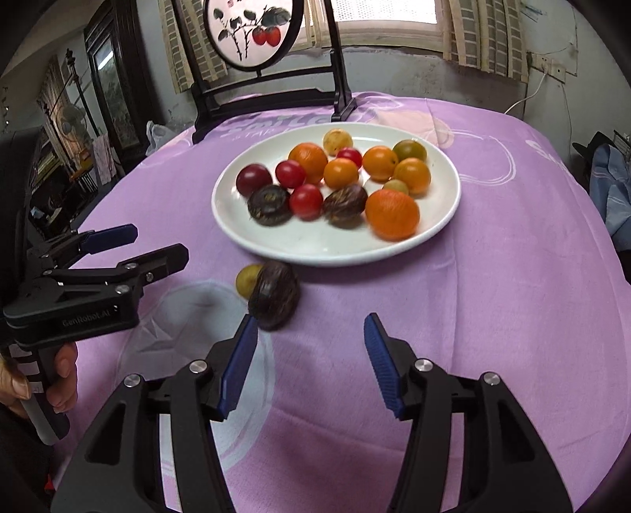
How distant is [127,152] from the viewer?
1.274 m

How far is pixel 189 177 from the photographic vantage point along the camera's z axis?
0.342 m

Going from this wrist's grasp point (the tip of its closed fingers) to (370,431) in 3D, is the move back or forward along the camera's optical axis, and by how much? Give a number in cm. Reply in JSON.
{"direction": "back", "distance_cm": 2.0}

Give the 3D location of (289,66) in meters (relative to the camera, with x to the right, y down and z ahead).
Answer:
(-0.103, -0.860, 0.840)

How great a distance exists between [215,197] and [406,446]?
255 millimetres

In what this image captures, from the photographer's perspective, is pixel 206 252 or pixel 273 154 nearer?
pixel 206 252

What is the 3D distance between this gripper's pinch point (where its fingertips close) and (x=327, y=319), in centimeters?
3.5

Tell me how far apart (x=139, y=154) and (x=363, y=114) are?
5.266 feet

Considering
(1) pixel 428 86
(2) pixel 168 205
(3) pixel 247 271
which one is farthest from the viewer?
(1) pixel 428 86

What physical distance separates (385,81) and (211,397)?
111.3 centimetres

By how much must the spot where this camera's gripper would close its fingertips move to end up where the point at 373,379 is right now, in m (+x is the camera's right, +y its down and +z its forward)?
(0.036, 0.037, 0.001)

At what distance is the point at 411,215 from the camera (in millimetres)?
169

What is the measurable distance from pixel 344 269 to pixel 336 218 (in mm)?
43

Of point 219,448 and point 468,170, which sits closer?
point 219,448

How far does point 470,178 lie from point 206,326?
1.001ft

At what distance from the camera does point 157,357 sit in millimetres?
158

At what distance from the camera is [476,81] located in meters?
0.601

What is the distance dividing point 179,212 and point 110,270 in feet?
0.691

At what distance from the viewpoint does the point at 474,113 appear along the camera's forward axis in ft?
1.117

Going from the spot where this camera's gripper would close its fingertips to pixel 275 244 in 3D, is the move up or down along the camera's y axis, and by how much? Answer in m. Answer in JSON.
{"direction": "up", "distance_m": 0.048}

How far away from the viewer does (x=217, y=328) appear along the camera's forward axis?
17.0 cm

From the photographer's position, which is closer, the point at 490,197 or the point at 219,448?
the point at 219,448

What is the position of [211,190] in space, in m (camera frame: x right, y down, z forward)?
(-0.136, -0.092, 0.300)

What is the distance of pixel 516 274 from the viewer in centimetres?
14.5

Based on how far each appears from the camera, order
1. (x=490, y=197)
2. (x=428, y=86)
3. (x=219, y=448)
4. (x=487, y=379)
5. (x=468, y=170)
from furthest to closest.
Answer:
(x=428, y=86) > (x=468, y=170) > (x=490, y=197) > (x=219, y=448) > (x=487, y=379)

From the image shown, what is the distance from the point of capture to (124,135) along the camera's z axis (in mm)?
1173

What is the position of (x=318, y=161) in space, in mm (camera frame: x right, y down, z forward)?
(5, -95, 228)
